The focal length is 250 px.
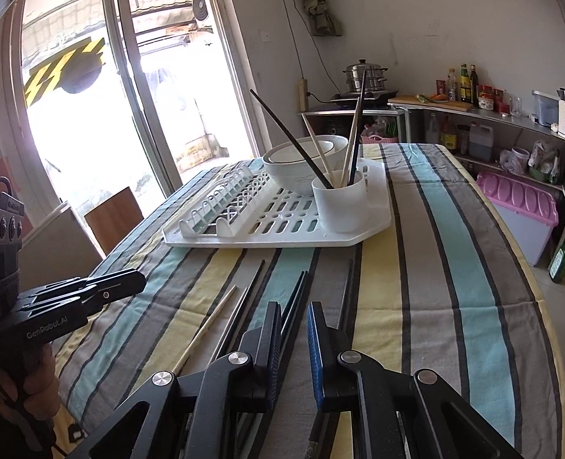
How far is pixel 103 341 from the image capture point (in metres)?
0.252

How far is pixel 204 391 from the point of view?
0.058 m

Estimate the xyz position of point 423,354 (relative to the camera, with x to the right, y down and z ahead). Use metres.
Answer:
(0.117, 0.102, 0.162)

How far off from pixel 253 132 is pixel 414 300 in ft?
4.961

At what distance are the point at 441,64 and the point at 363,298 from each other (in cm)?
167.1

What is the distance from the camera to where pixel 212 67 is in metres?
2.135

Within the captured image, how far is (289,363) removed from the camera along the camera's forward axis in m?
0.191

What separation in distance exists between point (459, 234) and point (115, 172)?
142.4 centimetres

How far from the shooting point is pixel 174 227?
1.480ft

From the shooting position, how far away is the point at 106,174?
3.453 feet

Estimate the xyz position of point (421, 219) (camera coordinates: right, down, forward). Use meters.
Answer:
(0.194, -0.016, 0.309)

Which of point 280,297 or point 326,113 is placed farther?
point 326,113

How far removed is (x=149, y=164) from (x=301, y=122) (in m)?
1.019

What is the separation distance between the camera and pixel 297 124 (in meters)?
1.593

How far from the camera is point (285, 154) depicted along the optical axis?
0.461 m

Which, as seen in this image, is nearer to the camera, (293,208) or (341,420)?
(341,420)

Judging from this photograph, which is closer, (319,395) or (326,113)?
(319,395)
